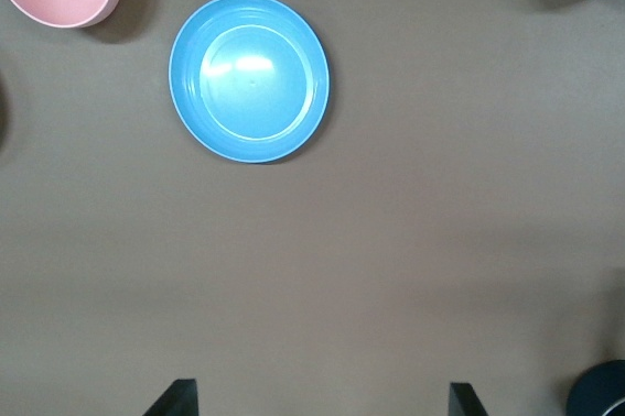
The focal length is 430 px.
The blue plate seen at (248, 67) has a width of 0.201 meters.
